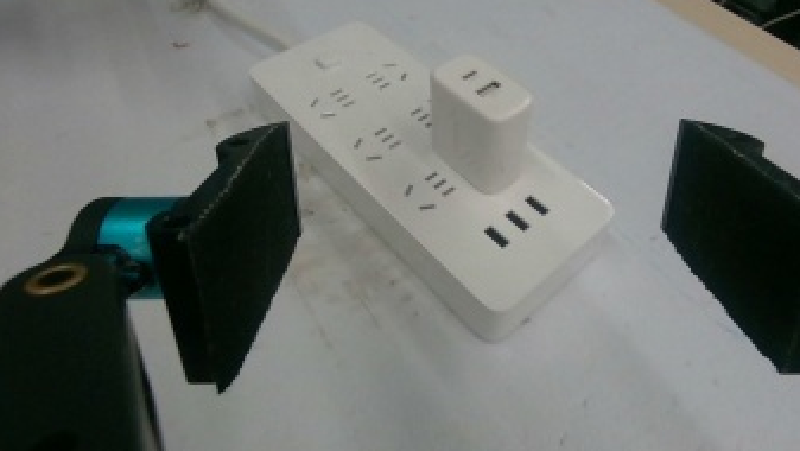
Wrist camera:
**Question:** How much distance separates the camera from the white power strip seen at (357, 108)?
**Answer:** Somewhere near 11 in.

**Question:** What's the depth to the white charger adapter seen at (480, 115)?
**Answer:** Approximately 9 in.

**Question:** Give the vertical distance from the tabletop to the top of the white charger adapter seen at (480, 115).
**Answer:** It reaches 3 in.

